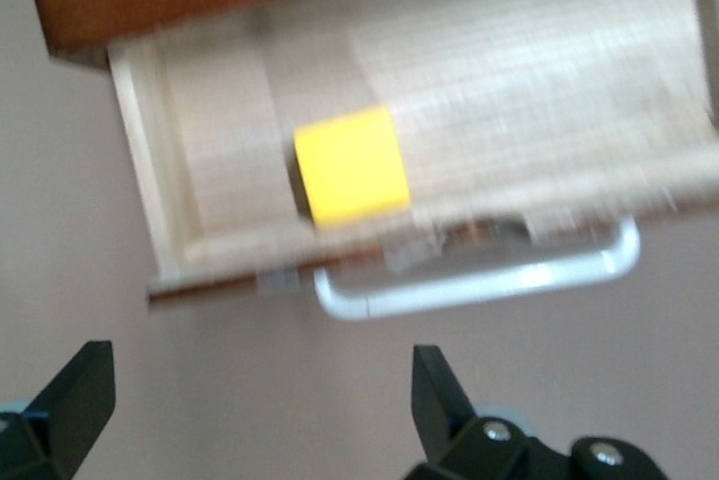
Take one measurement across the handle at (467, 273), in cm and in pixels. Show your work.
True size ≈ 16.9 cm
Edge pixels: (318, 298), (639, 246)
Size in pixels = √((639 − 318)² + (298 − 246)²) = 325 px
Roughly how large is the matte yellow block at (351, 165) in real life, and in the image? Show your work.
True size ≈ 5.0 cm
Edge pixels: (339, 118), (365, 217)
Size in pixels = √((365 − 339)² + (217 − 118)²) = 102 px
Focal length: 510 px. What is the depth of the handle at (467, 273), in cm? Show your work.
Depth = focal length × true size ÷ size in pixels = 510 × 16.9 ÷ 325 = 26.5 cm
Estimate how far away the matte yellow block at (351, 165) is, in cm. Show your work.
Depth = focal length × true size ÷ size in pixels = 510 × 5.0 ÷ 102 = 25.0 cm
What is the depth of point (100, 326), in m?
0.458
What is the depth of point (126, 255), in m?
0.445
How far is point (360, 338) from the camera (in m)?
0.429
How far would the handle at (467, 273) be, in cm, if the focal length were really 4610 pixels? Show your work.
Depth = focal length × true size ÷ size in pixels = 4610 × 16.9 ÷ 325 = 239.7 cm
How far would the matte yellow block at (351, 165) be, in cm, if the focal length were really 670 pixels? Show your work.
Depth = focal length × true size ÷ size in pixels = 670 × 5.0 ÷ 102 = 32.8 cm
